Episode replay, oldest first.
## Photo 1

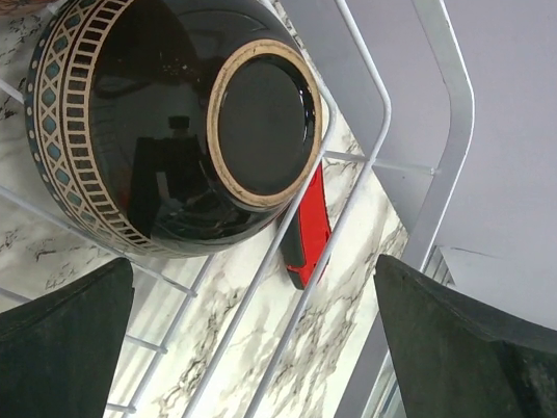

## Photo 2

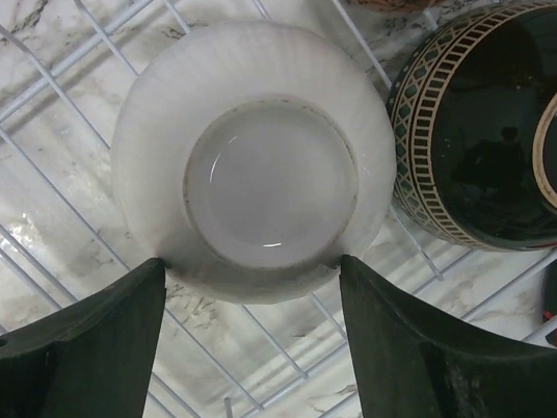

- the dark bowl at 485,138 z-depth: 14.7cm
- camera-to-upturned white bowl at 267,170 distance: 13.5cm
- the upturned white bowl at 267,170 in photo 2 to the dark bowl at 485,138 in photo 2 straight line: 8.0cm
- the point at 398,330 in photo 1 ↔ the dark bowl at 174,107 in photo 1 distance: 9.2cm
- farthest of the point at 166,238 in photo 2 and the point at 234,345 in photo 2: The point at 234,345 in photo 2
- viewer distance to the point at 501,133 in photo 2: 14.4cm
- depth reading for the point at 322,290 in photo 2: 23.7cm
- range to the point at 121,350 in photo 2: 10.0cm
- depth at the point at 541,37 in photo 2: 14.2cm
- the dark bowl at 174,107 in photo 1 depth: 10.8cm
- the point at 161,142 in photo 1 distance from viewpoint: 10.9cm
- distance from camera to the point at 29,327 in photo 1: 8.5cm
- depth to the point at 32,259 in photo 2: 21.0cm
